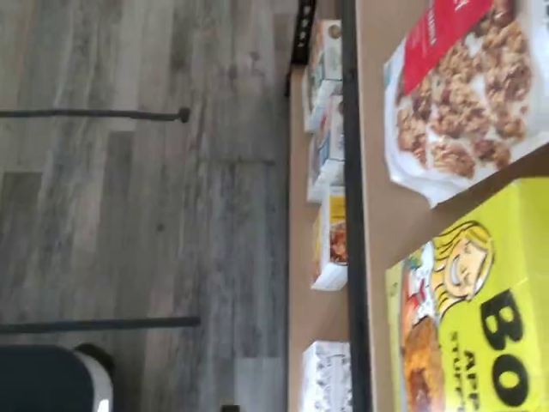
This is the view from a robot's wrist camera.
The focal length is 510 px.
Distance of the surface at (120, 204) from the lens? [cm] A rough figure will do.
Estimated at 110 cm.
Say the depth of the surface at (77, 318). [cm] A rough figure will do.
Close to 102 cm.
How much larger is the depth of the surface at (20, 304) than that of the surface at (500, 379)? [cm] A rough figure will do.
That's about 82 cm.
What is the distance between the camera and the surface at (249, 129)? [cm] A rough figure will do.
Its depth is about 119 cm.
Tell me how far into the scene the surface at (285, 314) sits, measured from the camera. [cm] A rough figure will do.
Around 105 cm.
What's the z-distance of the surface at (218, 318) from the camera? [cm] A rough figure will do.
103 cm from the camera.
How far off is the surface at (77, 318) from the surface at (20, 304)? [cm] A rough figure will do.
About 12 cm, straight-line.
